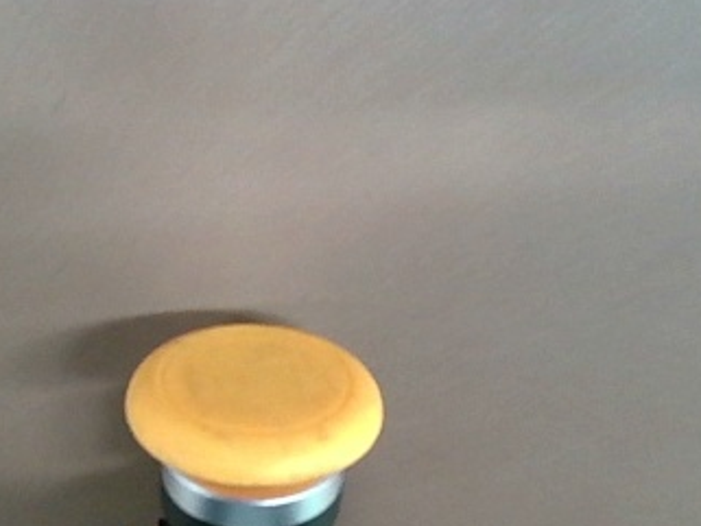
distance from camera to the button at (247, 481): 4.6 inches.
the point at (121, 293) depth from viewpoint: 5.4 inches.
the point at (422, 524) observed depth: 6.5 inches.
distance from the point at (686, 42) to the button at (247, 481): 3.8 inches.
sensor-to-point at (1, 389) distance: 5.5 inches.
the point at (512, 99) or the point at (376, 481) nearer camera: The point at (512, 99).
depth difference (the point at (654, 494) farther than the point at (686, 42)): 1.4 inches.
